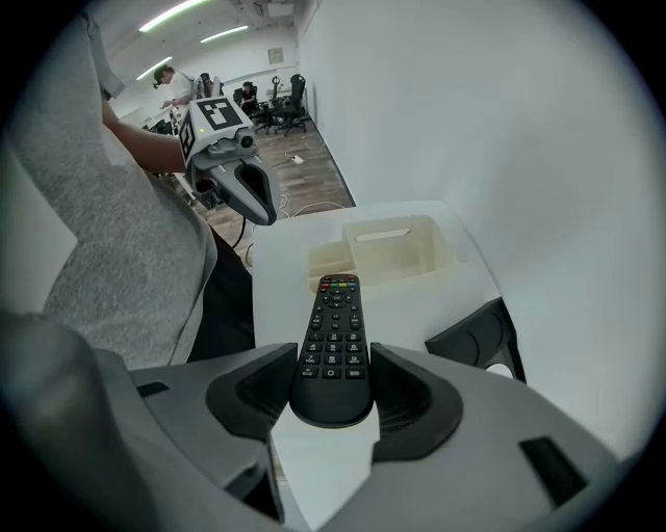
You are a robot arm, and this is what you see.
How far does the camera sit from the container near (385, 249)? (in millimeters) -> 348 mm.
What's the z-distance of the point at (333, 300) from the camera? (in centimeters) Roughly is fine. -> 14 cm.
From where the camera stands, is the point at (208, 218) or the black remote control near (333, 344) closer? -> The black remote control near (333, 344).
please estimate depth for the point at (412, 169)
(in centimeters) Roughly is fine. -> 57 cm.
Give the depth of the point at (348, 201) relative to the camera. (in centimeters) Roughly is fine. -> 155 cm.
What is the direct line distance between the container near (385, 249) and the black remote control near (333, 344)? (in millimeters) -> 283 mm.
